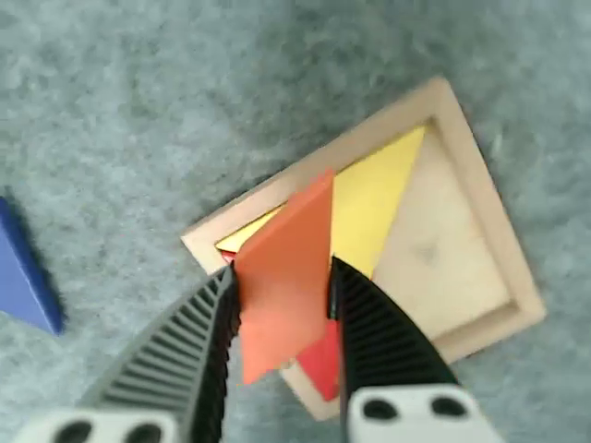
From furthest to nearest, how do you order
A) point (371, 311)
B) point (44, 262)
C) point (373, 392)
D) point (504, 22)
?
point (44, 262), point (504, 22), point (371, 311), point (373, 392)

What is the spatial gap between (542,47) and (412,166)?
0.067 m

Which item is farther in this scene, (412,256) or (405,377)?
(412,256)

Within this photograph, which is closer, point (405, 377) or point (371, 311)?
point (405, 377)

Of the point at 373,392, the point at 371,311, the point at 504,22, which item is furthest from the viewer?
the point at 504,22

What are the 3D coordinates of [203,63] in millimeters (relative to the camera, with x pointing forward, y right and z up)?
(161, -35, 62)

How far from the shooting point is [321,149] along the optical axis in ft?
0.546

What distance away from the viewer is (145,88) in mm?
163

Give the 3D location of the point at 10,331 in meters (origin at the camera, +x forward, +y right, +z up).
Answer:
(0.197, -0.134, -0.051)

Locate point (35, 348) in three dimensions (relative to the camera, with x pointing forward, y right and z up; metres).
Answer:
(0.200, -0.124, -0.060)

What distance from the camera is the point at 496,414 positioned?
0.226 meters

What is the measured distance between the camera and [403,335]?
9.4cm

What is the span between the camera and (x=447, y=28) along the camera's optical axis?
0.524 ft

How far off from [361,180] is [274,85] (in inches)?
2.01

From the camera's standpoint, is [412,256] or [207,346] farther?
[412,256]

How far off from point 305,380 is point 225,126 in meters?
0.125

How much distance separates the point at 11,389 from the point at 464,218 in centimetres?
23.4

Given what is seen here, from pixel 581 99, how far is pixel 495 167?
0.042m

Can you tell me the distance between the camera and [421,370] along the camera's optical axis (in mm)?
84

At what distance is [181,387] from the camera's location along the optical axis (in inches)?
3.18

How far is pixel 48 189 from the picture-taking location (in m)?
0.174

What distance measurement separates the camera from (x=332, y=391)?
207 millimetres

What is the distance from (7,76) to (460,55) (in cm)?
17.4
